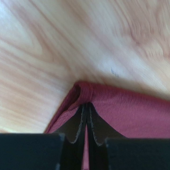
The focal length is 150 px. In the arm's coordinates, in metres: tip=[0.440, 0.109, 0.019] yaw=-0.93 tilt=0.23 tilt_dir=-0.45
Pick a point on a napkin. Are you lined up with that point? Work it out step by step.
Napkin: at (154, 113)
Going straight down, the gripper lands at: (86, 103)
Offset right in the picture ≈ 0.085 m
Offset up in the picture ≈ -0.036 m
Picture right, in the arm's axes = (cos(yaw), sin(yaw)) = (cos(-0.93), sin(-0.93)) = (0.598, -0.802)
Picture up, in the arm's axes = (-sin(yaw), cos(yaw)) = (0.802, 0.598)
Move = offset right × picture right + offset up × picture up = 0.085 × (0.598, -0.802) + (-0.036) × (0.802, 0.598) = (0.022, -0.090) m
Target = tip + move = (0.440, 0.109) + (0.022, -0.090) = (0.462, 0.019) m
Distance to move = √(0.022² + (-0.090)²) = 0.093 m
Lined up (within 0.02 m)? 0.093 ≥ 0.02, so no
